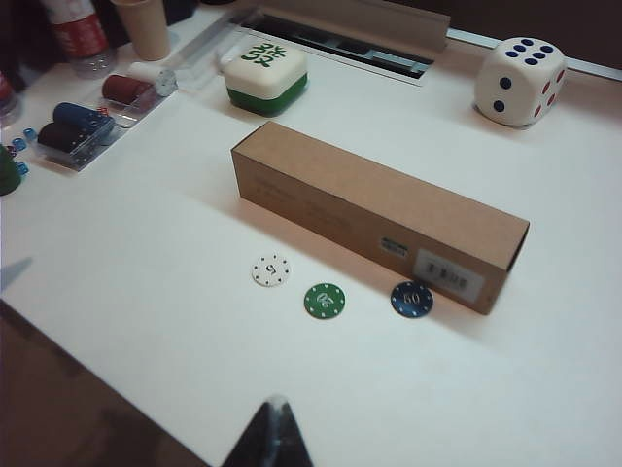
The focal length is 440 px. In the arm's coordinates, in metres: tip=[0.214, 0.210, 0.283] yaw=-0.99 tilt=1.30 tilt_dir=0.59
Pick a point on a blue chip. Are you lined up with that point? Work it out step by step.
Blue chip: at (411, 300)
Where the gripper would land if lowered vertically: below the image
Gap right in the image ≈ 0.084 m
Gap up in the image ≈ 0.199 m
Image right, in the arm's axes = (cos(yaw), sin(yaw)) = (cos(-0.99), sin(-0.99)) = (0.549, -0.836)
Image up, in the arm's axes = (-sin(yaw), cos(yaw)) = (0.836, 0.549)
Move = gap right × image right + gap up × image up = 0.084 × (0.549, -0.836) + 0.199 × (0.836, 0.549) = (0.212, 0.039) m
New position = tip + move = (0.214, 0.210) + (0.212, 0.039) = (0.426, 0.249) m
Distance to move = √(0.212² + 0.039²) = 0.216 m
Lined up (within 0.02 m)? 0.216 ≥ 0.02, so no
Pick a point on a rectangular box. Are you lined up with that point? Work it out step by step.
Rectangular box: at (380, 212)
Where the gripper would land if lowered vertically: below the image
Gap right in the image ≈ 0.054 m
Gap up in the image ≈ 0.247 m
Image right, in the arm's axes = (cos(yaw), sin(yaw)) = (cos(-0.99), sin(-0.99)) = (0.549, -0.836)
Image up, in the arm's axes = (-sin(yaw), cos(yaw)) = (0.836, 0.549)
Move = gap right × image right + gap up × image up = 0.054 × (0.549, -0.836) + 0.247 × (0.836, 0.549) = (0.236, 0.090) m
New position = tip + move = (0.214, 0.210) + (0.236, 0.090) = (0.450, 0.300) m
Distance to move = √(0.236² + 0.090²) = 0.253 m
Lined up (within 0.02 m)? 0.253 ≥ 0.02, so no
